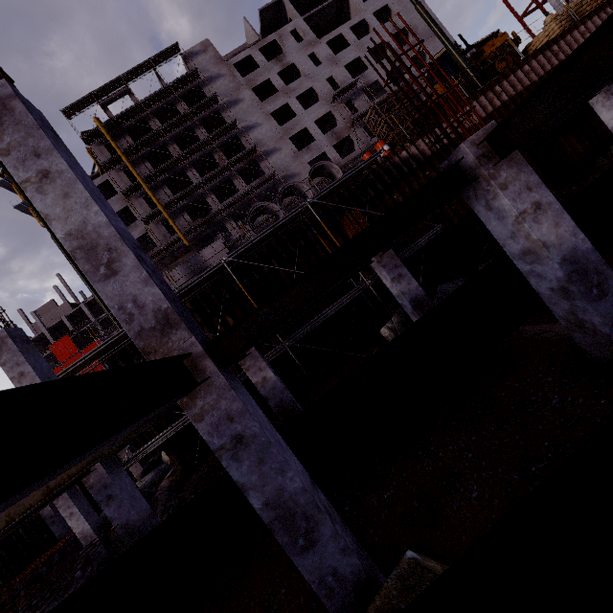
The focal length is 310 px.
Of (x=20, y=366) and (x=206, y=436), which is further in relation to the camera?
(x=20, y=366)

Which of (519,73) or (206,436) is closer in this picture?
(206,436)

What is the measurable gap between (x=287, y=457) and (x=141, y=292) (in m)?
2.73

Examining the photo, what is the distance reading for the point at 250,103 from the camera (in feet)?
128

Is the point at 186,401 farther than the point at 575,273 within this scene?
No

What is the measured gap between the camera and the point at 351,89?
40.0 meters

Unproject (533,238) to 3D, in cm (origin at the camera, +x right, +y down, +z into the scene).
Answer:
(312, -93, 423)

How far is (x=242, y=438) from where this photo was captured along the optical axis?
3656 millimetres

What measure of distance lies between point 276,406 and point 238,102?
42.6 m

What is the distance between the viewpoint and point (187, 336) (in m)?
3.71

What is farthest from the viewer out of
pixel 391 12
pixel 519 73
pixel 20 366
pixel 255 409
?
pixel 391 12

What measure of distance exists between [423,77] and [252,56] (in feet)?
158

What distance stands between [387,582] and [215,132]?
4256 centimetres

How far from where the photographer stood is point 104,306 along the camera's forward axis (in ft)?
44.0

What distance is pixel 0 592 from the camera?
1145 centimetres

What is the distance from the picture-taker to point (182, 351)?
3.69 meters

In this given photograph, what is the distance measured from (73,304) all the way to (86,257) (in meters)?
76.2

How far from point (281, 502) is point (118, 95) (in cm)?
5012

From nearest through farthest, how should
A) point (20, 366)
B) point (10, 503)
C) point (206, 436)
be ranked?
point (10, 503), point (206, 436), point (20, 366)

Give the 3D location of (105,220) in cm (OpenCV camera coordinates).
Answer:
(-246, -105, 376)

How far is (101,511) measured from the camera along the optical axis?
19328mm

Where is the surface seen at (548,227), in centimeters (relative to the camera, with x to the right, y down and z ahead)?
(332, -108, 420)

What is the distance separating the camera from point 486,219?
4707 millimetres
